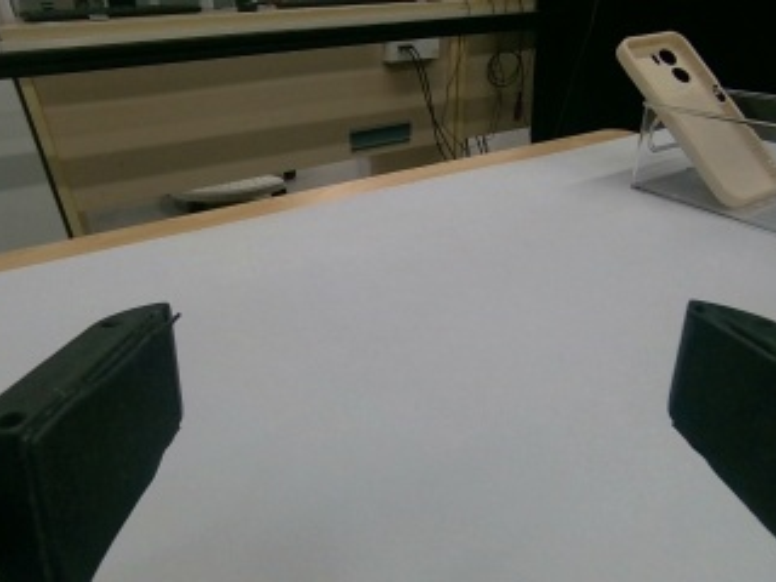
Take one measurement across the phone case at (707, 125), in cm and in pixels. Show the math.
Real size: about 17.3 cm
Opposite edges: (643, 35), (761, 201)
Size in pixels = sqrt((761 - 643)^2 + (201 - 35)^2) = 204 px
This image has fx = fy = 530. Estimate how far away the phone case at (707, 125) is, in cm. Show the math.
Distance = focal length * real size / size in pixels = 530 * 17.3 / 204 = 44.9 cm
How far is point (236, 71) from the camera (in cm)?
134.8
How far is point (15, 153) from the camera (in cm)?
119.0
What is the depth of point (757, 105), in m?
0.436
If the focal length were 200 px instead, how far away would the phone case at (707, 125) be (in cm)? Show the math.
Distance = focal length * real size / size in pixels = 200 * 17.3 / 204 = 17.0 cm
